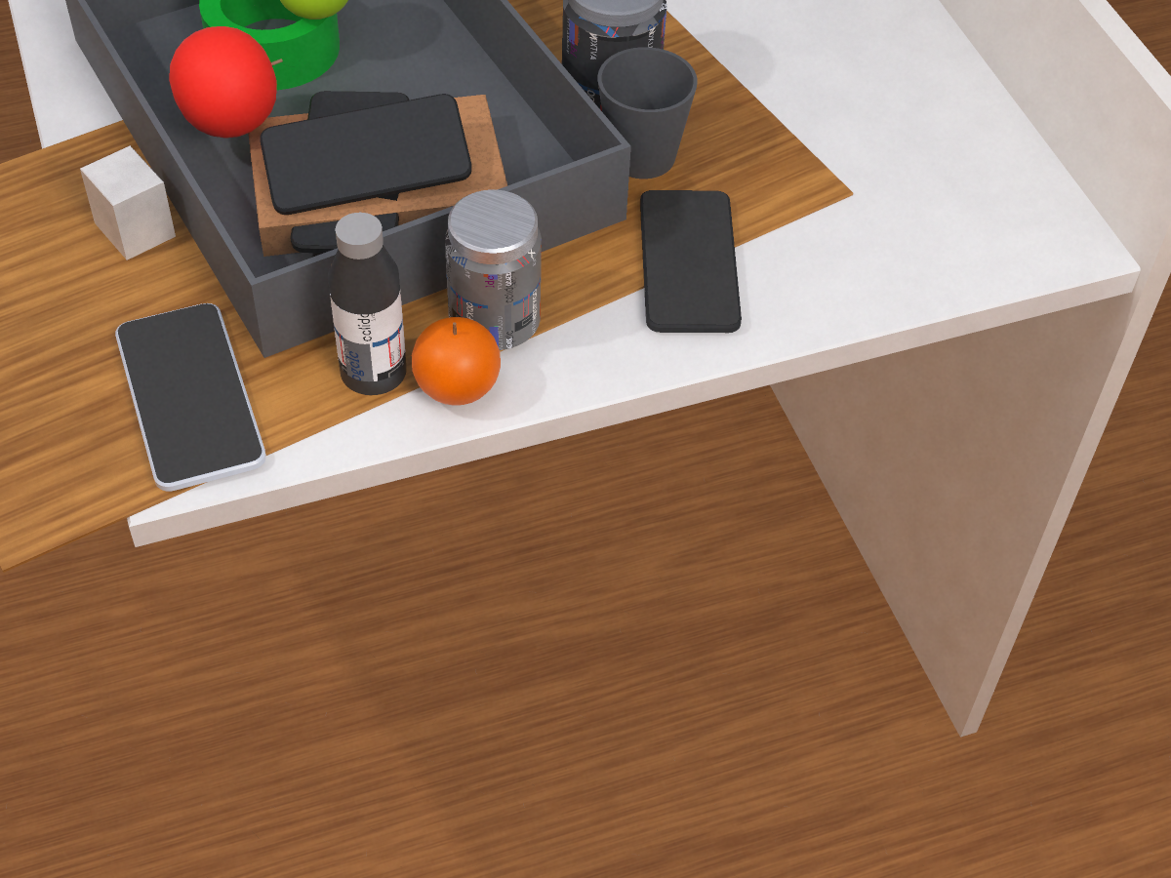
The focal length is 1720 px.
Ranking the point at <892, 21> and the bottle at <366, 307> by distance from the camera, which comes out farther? the point at <892, 21>
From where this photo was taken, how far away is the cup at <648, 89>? 1.36 m
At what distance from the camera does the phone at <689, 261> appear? 1.29 m
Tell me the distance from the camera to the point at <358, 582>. 1.97 m
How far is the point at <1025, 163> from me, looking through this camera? 1.38 m
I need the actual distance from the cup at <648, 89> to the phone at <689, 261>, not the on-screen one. 0.16 m
